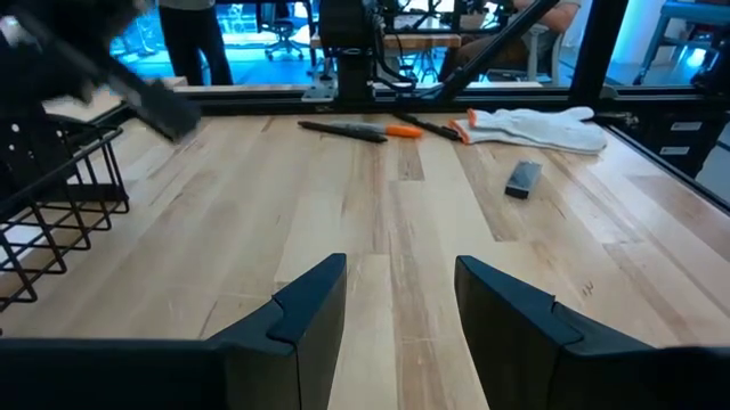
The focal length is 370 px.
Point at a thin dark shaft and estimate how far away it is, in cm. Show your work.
Position in the image: (599, 21)
Opposite edges: (582, 46), (612, 54)
Size in the image = sqrt((612 - 582)**2 + (54 - 46)**2) = 31 px
True size ~ 4.5 cm
Distance from the camera = focal length * true size / size in the image = 370 * 4.5 / 31 = 53.7 cm
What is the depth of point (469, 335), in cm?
9.4
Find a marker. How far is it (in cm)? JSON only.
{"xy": [404, 131], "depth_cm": 50.4}
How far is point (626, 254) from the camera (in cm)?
29.6
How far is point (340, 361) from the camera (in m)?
0.219
